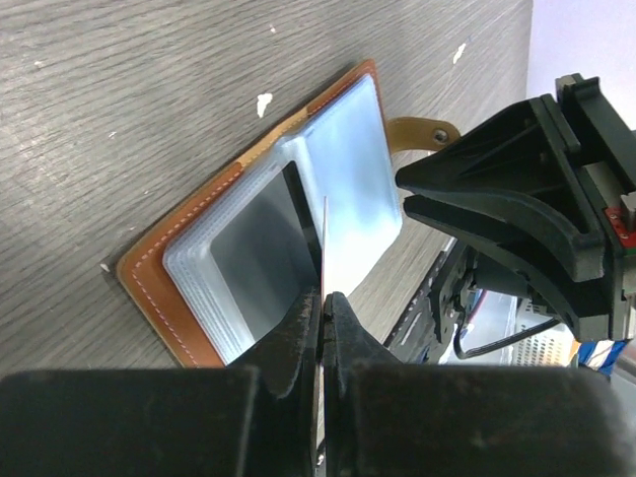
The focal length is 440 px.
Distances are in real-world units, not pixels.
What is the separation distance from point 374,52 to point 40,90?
17.0 cm

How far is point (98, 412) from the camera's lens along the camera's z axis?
3.2cm

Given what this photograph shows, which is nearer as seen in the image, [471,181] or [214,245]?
[214,245]

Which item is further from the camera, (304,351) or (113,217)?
(113,217)

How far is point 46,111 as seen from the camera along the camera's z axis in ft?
0.344

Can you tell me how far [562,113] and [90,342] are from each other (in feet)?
0.704

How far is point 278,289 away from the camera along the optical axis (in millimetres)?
173

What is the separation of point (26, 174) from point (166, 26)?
0.057m

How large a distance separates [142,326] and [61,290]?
0.030 m

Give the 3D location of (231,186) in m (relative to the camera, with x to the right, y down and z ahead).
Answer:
(-0.029, -0.018, 0.151)

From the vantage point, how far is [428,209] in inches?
9.62

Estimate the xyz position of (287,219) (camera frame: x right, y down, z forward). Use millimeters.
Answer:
(-12, -7, 170)

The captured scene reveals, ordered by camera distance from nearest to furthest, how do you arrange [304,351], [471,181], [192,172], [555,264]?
[304,351], [192,172], [555,264], [471,181]

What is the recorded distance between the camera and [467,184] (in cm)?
21.4

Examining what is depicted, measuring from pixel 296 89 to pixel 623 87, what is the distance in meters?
0.562

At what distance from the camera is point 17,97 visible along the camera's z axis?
10.0 cm

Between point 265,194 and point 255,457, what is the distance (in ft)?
0.406

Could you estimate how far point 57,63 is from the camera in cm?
10.5

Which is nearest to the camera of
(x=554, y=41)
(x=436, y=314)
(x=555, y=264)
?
(x=555, y=264)

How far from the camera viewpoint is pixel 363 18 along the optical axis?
215 millimetres

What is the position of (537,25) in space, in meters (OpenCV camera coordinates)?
(0.279, -0.271, 0.551)

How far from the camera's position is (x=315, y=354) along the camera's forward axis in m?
0.089
